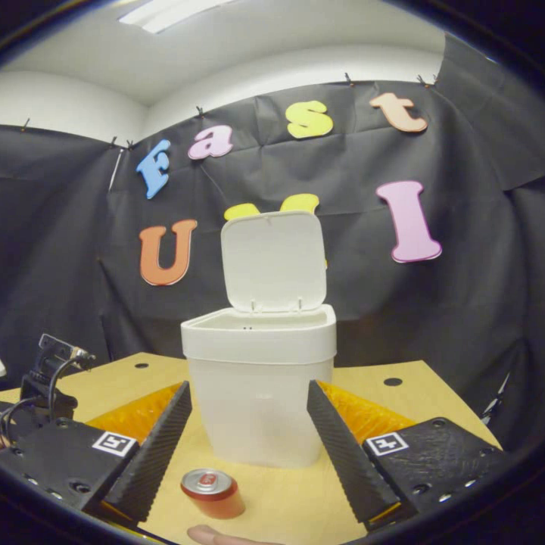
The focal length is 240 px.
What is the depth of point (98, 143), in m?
1.010
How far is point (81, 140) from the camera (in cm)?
90.0
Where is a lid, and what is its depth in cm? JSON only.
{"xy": [275, 266], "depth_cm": 44.2}
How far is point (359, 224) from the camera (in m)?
0.687
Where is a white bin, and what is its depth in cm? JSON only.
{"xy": [261, 345], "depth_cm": 25.4}
